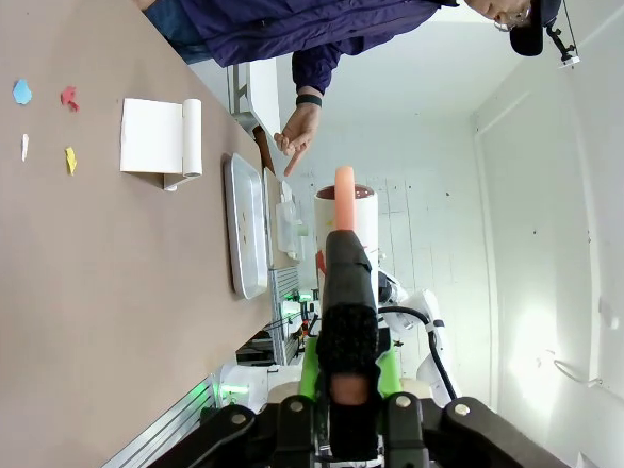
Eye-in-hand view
depth at point (376,1) - 676 mm.
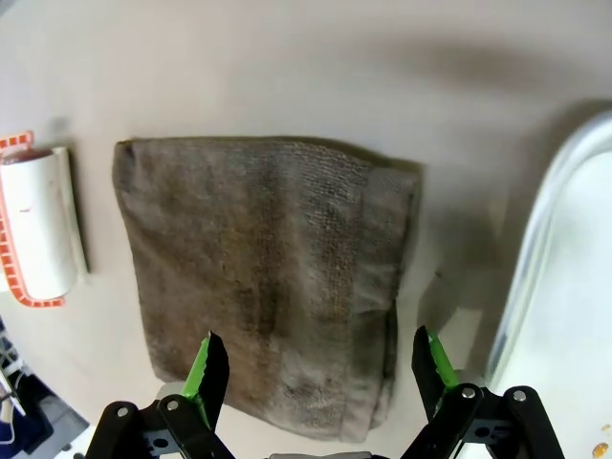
depth at point (535,269) - 103 mm.
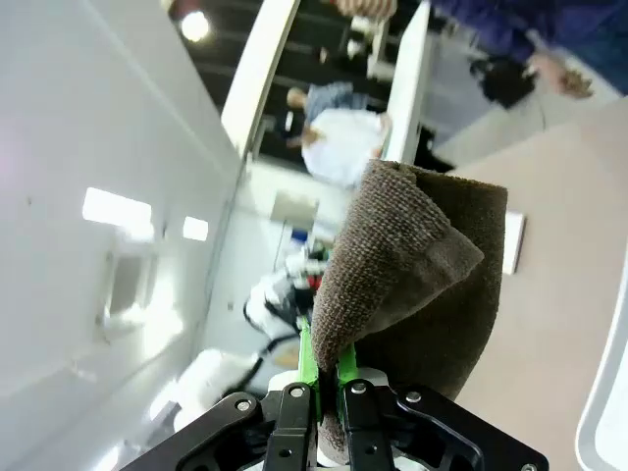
depth at point (458,72) - 3288 mm.
